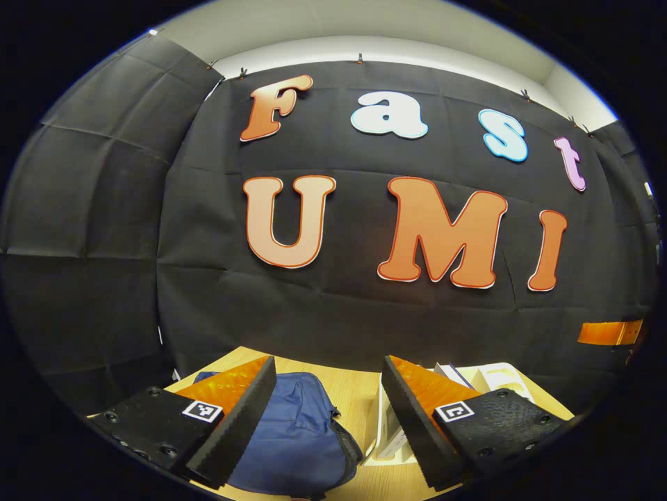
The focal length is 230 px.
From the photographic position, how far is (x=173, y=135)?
57.4 cm

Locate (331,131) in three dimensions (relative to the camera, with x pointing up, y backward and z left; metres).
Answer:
(0.421, -0.600, 0.005)

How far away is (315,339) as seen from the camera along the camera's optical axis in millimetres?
694

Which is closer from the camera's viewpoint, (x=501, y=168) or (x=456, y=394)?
(x=456, y=394)

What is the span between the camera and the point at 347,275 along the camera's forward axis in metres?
0.635

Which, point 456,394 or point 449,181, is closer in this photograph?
point 456,394

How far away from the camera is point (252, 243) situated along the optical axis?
0.680 m

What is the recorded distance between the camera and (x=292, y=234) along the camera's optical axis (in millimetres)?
655

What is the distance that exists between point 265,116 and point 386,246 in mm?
668

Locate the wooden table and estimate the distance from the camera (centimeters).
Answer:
[363,403], 49.1 centimeters

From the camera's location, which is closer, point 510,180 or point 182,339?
point 510,180

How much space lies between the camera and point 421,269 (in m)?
0.589

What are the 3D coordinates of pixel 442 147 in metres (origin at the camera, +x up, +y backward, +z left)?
(0.342, -0.532, -0.321)

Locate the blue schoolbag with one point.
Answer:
(294,438)

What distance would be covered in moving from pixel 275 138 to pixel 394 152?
0.390 metres

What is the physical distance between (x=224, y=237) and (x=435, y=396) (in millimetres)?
774

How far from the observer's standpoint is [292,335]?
0.710 m

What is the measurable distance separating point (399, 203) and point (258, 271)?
497 mm

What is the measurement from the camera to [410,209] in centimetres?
57.1
